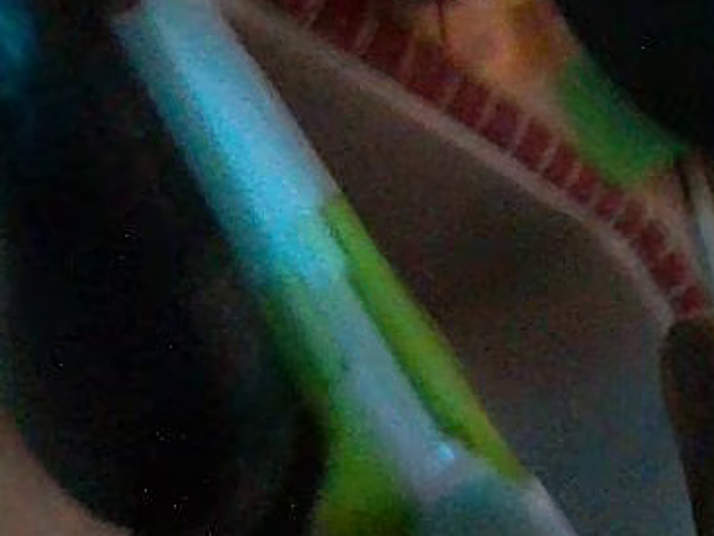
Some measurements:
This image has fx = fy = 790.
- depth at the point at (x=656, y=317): 14.0 in.
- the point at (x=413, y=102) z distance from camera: 10.8 in.
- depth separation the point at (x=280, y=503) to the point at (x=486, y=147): 9.0 in.
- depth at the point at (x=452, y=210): 12.9 in.
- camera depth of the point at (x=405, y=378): 3.0 in.
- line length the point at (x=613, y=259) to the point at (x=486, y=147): 3.9 in.
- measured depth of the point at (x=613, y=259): 14.0 in.
